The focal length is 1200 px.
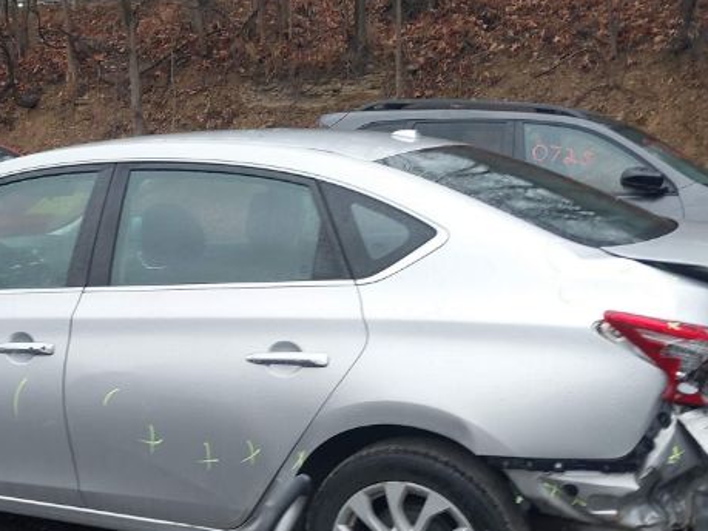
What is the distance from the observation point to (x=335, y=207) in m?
4.24

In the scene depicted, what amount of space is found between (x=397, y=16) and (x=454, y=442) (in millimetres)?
12440

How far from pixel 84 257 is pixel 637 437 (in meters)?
2.18

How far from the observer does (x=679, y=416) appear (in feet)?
12.1

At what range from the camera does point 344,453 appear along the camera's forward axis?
4.07 meters

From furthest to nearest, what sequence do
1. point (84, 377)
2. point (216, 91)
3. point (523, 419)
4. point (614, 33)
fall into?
point (216, 91)
point (614, 33)
point (84, 377)
point (523, 419)

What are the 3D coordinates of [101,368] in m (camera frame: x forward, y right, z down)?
(4.35, -0.93, 0.38)

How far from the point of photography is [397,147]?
184 inches

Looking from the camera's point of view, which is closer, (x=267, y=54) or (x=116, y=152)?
(x=116, y=152)

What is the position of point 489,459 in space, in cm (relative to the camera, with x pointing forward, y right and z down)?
(377, 42, 60)

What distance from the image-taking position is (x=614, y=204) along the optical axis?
15.8 ft

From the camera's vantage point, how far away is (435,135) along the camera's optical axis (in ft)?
28.4

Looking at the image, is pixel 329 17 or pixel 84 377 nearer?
pixel 84 377

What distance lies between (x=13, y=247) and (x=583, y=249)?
2271mm

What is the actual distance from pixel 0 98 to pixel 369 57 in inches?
278

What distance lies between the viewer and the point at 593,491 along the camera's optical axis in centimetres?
367

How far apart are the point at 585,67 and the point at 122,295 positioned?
1265 cm

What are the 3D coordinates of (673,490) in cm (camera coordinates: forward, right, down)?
(375, 97, 69)

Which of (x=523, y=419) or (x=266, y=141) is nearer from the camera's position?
(x=523, y=419)

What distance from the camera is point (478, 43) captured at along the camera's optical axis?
17.4 meters

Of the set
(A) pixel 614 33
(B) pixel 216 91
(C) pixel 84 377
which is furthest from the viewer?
(B) pixel 216 91

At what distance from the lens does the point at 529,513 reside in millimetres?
3873

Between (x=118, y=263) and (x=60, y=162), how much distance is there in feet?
1.79
